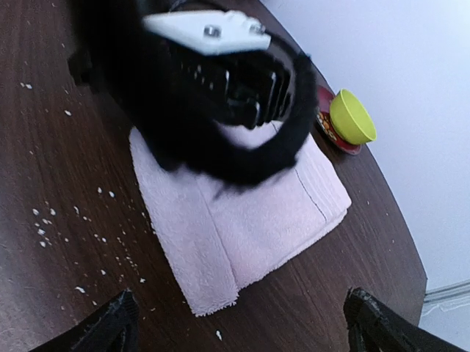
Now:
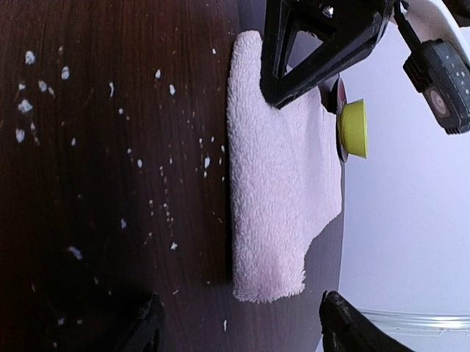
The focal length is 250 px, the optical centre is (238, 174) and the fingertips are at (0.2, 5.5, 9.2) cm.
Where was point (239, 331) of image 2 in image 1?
[242, 340]
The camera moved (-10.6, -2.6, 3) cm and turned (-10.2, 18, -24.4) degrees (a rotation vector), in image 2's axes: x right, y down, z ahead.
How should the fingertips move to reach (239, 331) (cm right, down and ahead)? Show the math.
In image 1: (242, 340)
Lens distortion: too large to triangulate
Depth ≈ 15.4 cm
Right of the camera ≈ 0.0 cm
Down from the camera ≈ 11.2 cm
From the fingertips = (right, down, depth) - fingertips = (0.0, 11.2, 15.4) - (0.2, 5.5, 9.2) = (-0.2, 5.7, 6.2) cm
Would closing now pinch that exact spot? no
